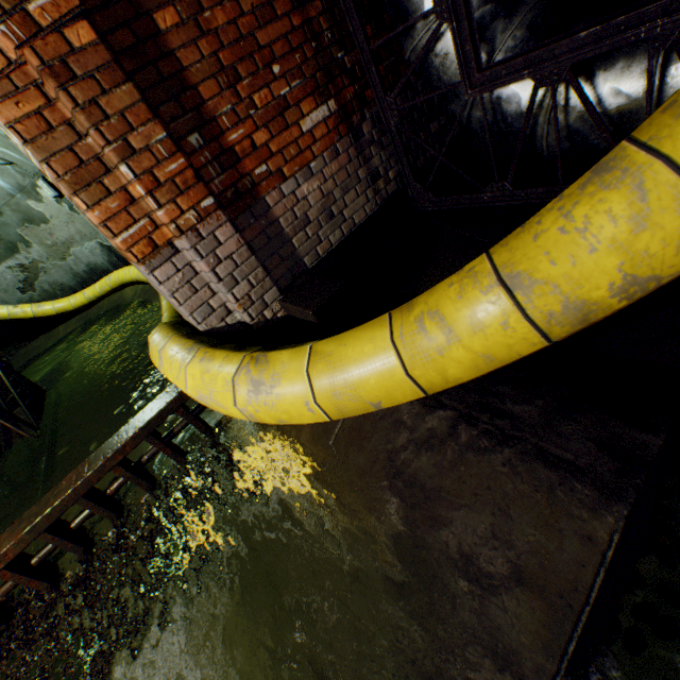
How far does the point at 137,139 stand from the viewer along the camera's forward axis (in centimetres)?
191

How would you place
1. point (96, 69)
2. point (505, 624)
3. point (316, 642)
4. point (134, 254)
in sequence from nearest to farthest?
point (505, 624) → point (316, 642) → point (96, 69) → point (134, 254)

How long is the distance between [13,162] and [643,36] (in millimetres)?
9903

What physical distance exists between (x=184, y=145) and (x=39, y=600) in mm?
3476

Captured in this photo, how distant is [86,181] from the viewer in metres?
1.94

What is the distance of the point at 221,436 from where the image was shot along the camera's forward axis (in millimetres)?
3076

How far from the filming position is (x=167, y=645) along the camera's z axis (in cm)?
208

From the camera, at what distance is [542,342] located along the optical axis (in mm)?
1134

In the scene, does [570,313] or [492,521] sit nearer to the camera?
[570,313]

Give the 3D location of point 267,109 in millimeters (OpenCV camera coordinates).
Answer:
(-508, -1607, 2375)

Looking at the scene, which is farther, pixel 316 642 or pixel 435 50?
pixel 435 50

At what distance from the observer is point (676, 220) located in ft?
2.76

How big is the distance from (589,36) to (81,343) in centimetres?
1073

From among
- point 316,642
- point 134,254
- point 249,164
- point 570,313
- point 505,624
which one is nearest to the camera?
point 570,313

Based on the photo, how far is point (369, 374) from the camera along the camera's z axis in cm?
141

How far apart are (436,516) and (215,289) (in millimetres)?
2046

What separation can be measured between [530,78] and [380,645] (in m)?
2.60

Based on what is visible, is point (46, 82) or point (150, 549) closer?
point (46, 82)

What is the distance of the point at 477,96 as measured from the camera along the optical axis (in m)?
1.80

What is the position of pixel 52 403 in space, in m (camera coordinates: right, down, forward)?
(-5.08, 1.12, 6.01)

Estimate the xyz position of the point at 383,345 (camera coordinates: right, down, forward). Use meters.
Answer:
(0.17, 0.02, 1.37)

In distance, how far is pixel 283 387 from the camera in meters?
1.63

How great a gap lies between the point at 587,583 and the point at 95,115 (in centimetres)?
302
